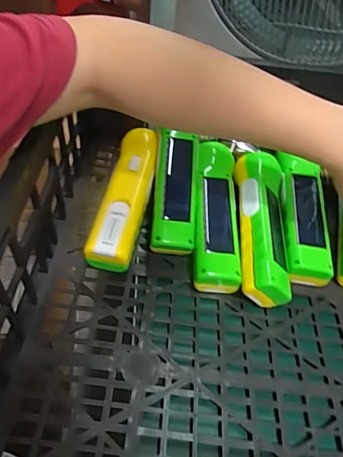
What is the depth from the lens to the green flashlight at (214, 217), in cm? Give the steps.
Opposite edges: (217, 141), (216, 293)
Actual span parallel to the image plane ≈ 15.8 cm
Span in the image = sqrt((217 - 216)^2 + (293 - 141)^2) = 152 px
Focal length ≈ 390 px
Depth = focal length * actual span / span in the image = 390 * 15.8 / 152 = 40.5 cm
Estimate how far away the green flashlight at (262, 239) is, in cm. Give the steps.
Opposite edges: (255, 150), (269, 308)
Actual span parallel to the image plane ≈ 16.0 cm
Span in the image = sqrt((269 - 255)^2 + (308 - 150)^2) = 159 px
Depth = focal length * actual span / span in the image = 390 * 16.0 / 159 = 39.2 cm
